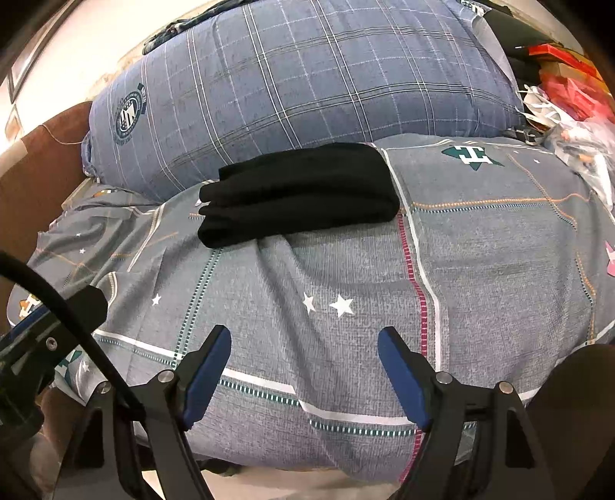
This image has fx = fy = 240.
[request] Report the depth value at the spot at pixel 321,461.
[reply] About 5.0 in.
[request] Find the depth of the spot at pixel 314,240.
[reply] It's about 9.1 in away.
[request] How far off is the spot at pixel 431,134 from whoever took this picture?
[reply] It's about 16.1 in away.
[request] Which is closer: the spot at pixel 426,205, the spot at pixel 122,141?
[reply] The spot at pixel 426,205 is in front.
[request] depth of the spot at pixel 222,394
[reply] 6.6 in.
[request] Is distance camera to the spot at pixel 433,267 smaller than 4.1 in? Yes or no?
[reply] no
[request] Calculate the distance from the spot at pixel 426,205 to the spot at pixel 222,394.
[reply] Roughly 10.6 in.
